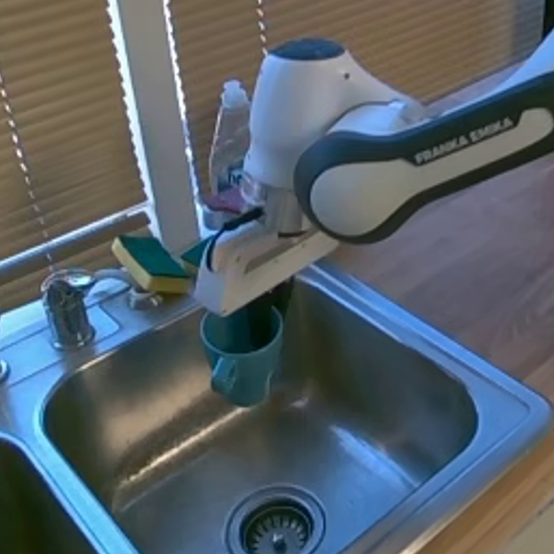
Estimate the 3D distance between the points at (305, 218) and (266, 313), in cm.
13.8
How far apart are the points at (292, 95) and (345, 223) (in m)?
0.138
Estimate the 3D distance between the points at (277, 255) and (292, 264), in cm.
3.7
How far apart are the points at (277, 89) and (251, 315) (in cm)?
27.8
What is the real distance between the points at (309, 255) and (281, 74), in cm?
23.4
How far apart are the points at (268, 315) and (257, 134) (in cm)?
22.1
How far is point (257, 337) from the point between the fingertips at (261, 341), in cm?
1.8
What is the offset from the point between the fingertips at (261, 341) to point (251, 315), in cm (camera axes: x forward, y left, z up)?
-2.7, 0.8, 3.3
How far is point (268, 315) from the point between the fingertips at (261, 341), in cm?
4.9
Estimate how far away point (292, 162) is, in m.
0.816
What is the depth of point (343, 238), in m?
0.737
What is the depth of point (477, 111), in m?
0.689
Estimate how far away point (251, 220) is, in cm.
83.5
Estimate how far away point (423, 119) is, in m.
0.819
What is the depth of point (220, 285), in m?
0.819
